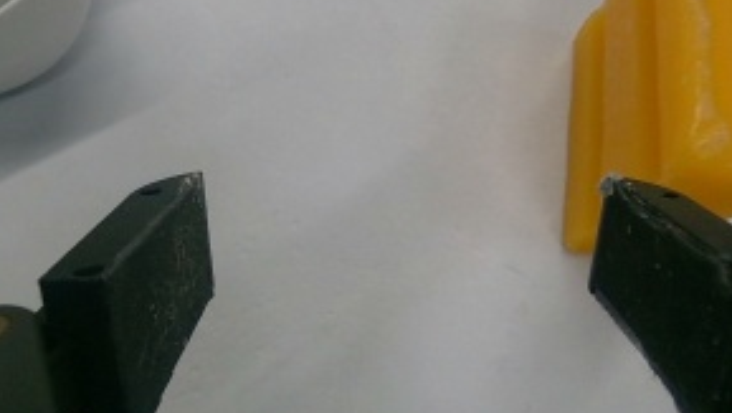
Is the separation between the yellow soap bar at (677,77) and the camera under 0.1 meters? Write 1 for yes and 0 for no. 0
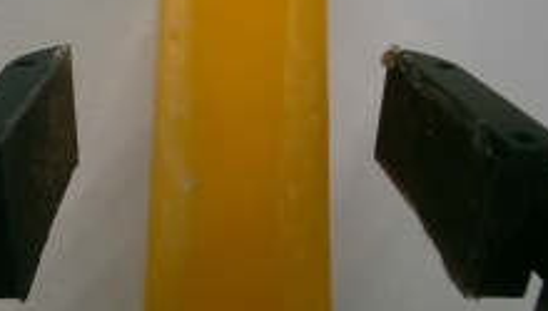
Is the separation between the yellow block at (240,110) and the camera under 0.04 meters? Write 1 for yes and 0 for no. 0
